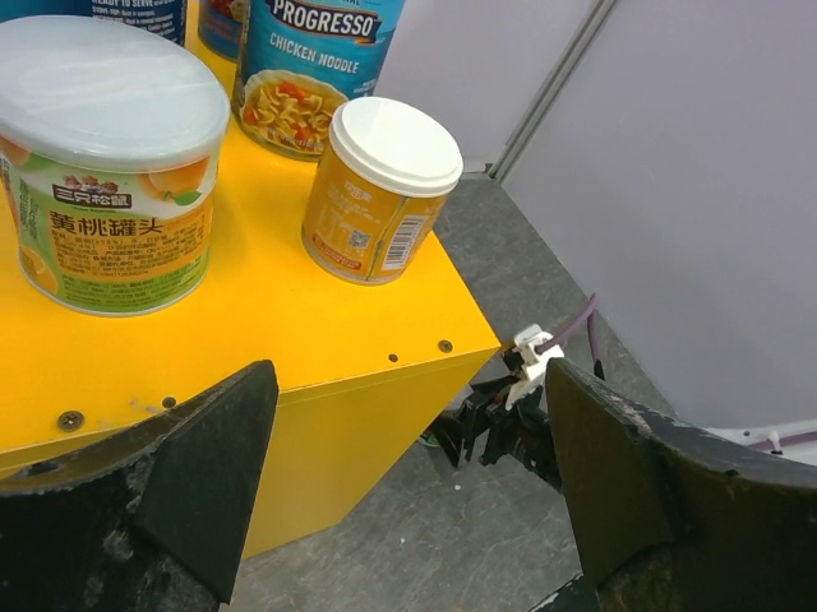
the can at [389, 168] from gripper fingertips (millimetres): 104
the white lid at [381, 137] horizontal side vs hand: left
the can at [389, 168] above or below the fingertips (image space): above
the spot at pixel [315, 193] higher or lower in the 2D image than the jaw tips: higher
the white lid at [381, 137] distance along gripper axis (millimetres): 124
